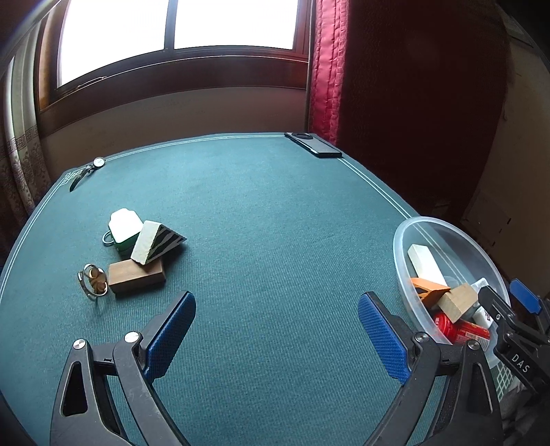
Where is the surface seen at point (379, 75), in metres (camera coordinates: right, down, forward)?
(0.282, -0.428, 0.405)

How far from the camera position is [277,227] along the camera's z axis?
25.0 centimetres

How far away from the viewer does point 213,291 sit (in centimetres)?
18.0

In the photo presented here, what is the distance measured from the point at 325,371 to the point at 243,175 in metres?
0.297

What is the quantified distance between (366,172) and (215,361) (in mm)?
435

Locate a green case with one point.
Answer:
(122, 232)

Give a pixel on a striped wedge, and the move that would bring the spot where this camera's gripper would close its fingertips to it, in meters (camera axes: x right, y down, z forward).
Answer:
(156, 242), offset (-0.110, -0.025, 0.044)

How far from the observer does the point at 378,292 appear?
0.193m

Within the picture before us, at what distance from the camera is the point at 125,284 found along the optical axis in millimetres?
157

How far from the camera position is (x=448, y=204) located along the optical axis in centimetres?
103.4

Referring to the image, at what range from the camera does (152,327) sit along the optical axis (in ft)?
0.244

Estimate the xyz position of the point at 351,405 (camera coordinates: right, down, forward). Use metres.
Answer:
(0.058, 0.131, 0.113)

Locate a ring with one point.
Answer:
[92, 281]

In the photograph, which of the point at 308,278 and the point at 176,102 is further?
the point at 176,102

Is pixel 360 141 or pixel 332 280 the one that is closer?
pixel 332 280

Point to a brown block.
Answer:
(136,274)

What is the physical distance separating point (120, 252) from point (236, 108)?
60.1 centimetres

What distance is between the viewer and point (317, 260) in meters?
0.218

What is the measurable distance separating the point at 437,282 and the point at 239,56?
29.67 inches

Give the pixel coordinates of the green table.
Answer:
[275, 213]

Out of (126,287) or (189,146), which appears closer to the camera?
(126,287)

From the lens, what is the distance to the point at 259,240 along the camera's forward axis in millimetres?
232
